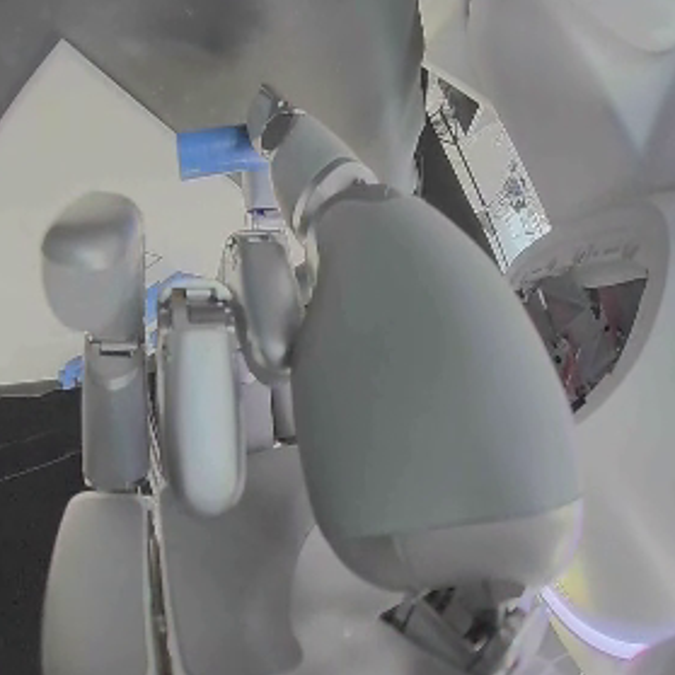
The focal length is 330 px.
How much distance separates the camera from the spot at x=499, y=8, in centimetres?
18.3cm.

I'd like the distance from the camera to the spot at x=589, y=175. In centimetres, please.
16.6cm.

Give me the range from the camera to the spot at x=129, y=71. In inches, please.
3.6in.

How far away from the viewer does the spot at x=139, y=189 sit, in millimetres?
154mm.

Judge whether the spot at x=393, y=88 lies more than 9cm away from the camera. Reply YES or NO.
YES.

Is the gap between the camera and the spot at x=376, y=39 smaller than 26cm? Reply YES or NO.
YES.

